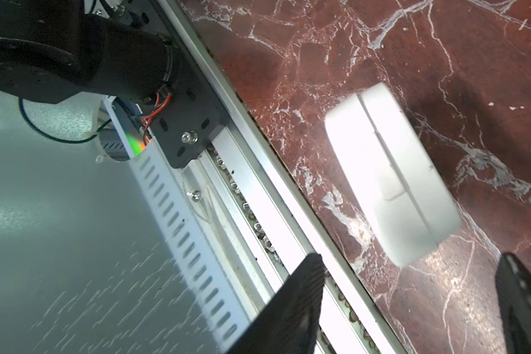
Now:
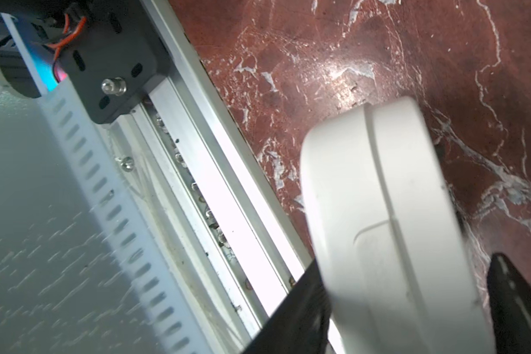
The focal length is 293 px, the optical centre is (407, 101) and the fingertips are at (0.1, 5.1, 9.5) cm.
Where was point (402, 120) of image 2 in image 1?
[377, 91]
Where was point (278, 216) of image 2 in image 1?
[310, 216]
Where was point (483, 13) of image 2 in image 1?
[437, 43]
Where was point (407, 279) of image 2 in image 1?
[389, 159]
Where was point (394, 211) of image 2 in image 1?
[377, 128]
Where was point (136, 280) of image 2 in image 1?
[200, 294]
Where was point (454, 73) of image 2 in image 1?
[424, 85]
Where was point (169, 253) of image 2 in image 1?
[227, 262]
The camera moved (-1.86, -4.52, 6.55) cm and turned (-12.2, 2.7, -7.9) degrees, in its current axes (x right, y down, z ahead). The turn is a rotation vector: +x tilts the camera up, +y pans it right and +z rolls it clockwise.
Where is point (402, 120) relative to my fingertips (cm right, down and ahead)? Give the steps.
Match in image 1: (377, 91)
Lens distortion: small
Without the rotation = (377, 91) rotated by (12.2, -2.7, 7.9) degrees = (368, 22)
Parallax in y = 22 − 120 = -98 px
Pixels from centre = 22 − 101 = -79 px
Depth = (focal length × move down − pixels from centre × move ahead) / parallax = (293 × (-4.52) − (-79) × 6.55) / (-98) = (-1324.36 − (-517.45)) / (-98) = -806.91 / (-98) = 8.2 cm
Right of the camera = (x − centre x) × depth / focal length = (402 − 407) × 8.2 / 293 = -0.1 cm
Down from the camera = (y − centre y) × depth / focal length = (120 − 101) × 8.2 / 293 = 0.5 cm
Offset = (right, down, depth) − fingertips = (-0.1, 0.5, 8.2) − (0.1, 5.1, 9.5) = (-0.2, -4.6, -1.3) cm
Would closing now pinch that exact spot? no
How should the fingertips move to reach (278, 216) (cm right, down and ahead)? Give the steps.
Match in image 1: (310, 216)
Lens distortion: small
Without the rotation = (310, 216) rotated by (12.2, -2.7, 7.9) degrees = (290, 136)
Parallax in y = 136 − 216 = -80 px
Pixels from centre = 136 − 101 = 35 px
Depth = (focal length × move down − pixels from centre × move ahead) / parallax = (293 × (-4.52) − 35 × 6.55) / (-80) = (-1324.36 − 229.25) / (-80) = -1553.61 / (-80) = 19.4 cm
Right of the camera ≈ -8.6 cm
Down from the camera ≈ 7.1 cm
Offset = (right, down, depth) − fingertips = (-8.6, 7.1, 19.4) − (0.1, 5.1, 9.5) = (-8.7, 2.0, 9.9) cm
Would closing now pinch that exact spot? no
